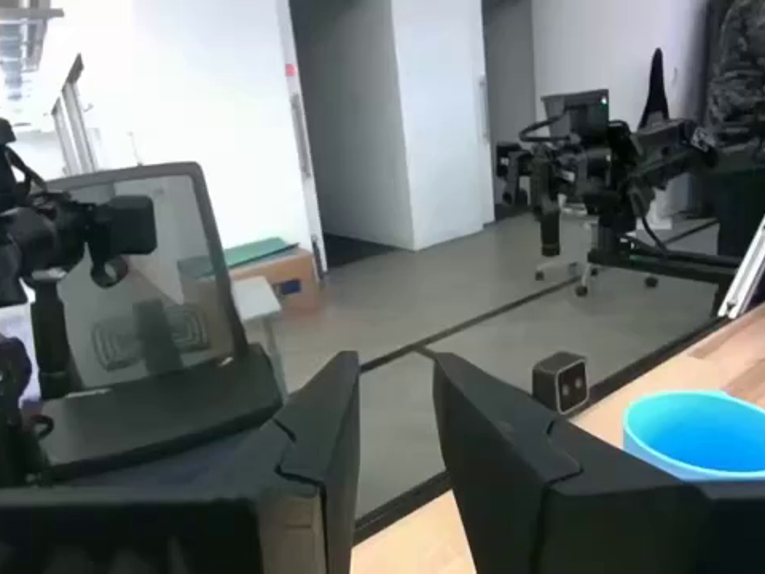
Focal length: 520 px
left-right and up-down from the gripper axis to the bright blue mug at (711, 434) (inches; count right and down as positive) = (8.4, 5.8)
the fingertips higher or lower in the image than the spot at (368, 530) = higher
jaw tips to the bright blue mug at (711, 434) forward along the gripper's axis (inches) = 7.0
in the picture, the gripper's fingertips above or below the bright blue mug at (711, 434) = above
